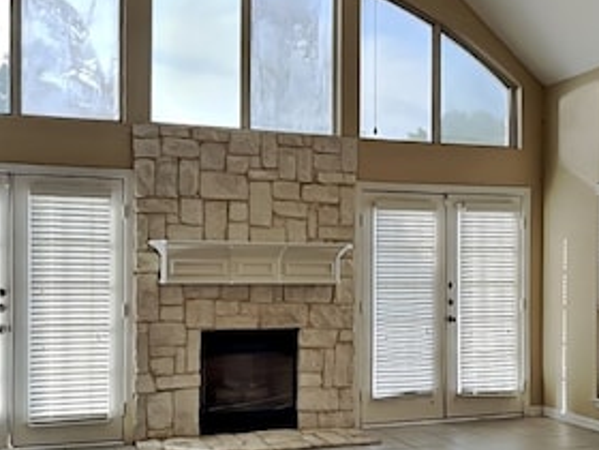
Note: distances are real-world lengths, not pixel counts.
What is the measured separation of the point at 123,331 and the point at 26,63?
7.20 ft

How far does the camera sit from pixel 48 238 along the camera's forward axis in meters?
5.39

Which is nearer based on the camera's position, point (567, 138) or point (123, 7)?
point (123, 7)

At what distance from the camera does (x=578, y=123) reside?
6694mm

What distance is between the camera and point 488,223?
22.5 ft

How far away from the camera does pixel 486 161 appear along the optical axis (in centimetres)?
689

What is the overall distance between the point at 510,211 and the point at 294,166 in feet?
7.27

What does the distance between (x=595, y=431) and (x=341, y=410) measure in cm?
213

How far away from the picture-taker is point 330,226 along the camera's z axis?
20.3 feet

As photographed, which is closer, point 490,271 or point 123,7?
point 123,7

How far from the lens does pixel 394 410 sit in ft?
21.2

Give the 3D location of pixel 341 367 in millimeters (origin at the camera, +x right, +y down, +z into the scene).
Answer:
(341, 1199, 6235)

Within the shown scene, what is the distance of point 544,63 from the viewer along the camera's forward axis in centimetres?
687

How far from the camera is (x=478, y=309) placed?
6786mm

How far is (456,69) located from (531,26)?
2.41 ft

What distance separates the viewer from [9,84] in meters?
5.38

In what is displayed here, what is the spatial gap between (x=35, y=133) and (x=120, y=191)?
78 cm

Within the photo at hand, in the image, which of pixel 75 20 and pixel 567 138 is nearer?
pixel 75 20

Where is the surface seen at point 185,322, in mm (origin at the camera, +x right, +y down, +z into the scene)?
(-914, 768, 5742)

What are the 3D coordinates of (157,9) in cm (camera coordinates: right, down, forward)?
(-117, -176, 585)

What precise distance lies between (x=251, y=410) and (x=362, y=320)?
1.22 m
